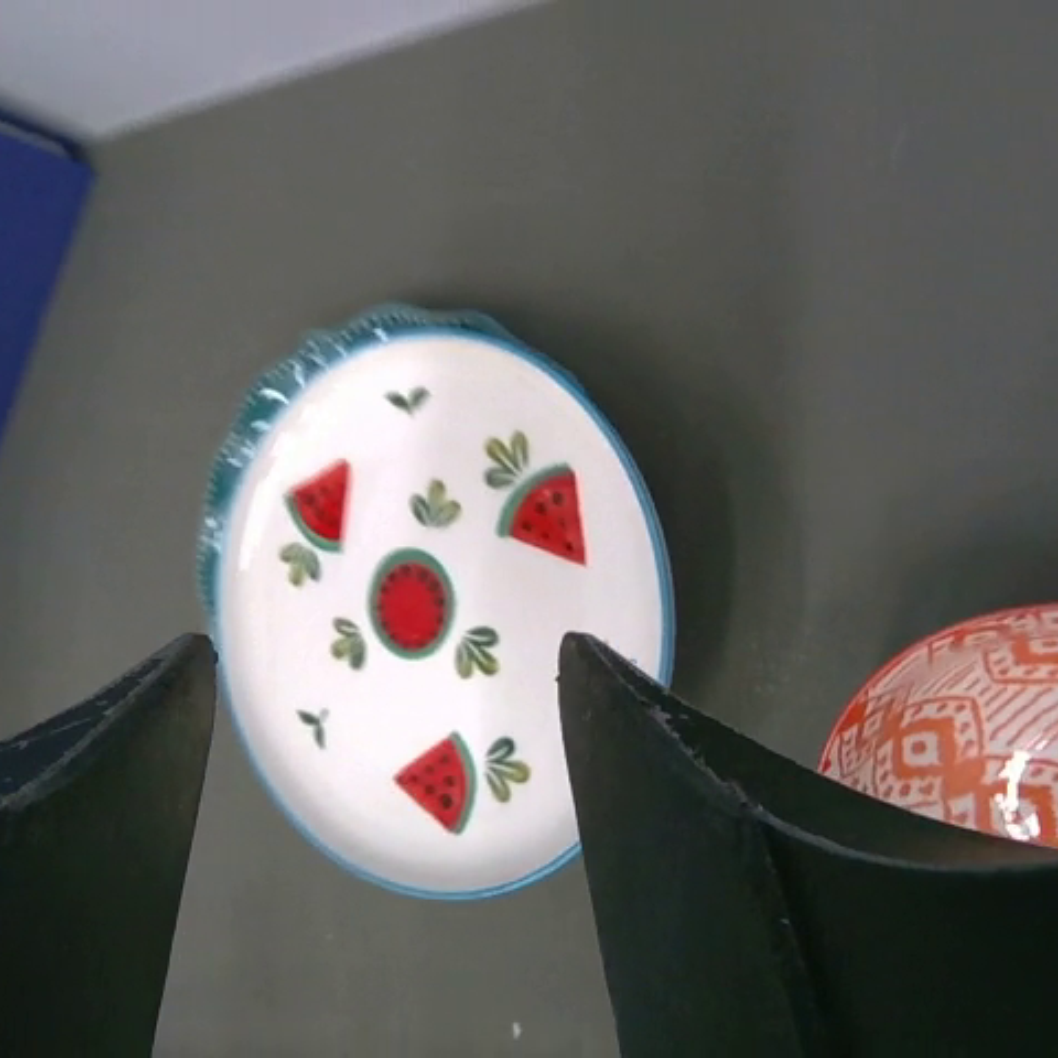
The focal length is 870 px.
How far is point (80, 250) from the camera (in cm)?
47.0
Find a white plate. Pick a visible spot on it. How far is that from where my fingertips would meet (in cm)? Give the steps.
Where the fingertips would meet: pixel (385, 653), depth ≈ 14.9 cm
White plate: pixel (430, 508), depth ≈ 32.6 cm
Ahead = object depth - fingertip depth = 32.6 - 14.9 = 17.7 cm
Right of the fingertips ≈ 1.2 cm
Down from the fingertips ≈ -3.1 cm
Straight-line distance = √(ahead² + right² + down²) = √(17.7² + 1.2² + (-3.1)²) = 18.0 cm
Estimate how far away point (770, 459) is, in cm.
28.4
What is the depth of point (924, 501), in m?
0.261
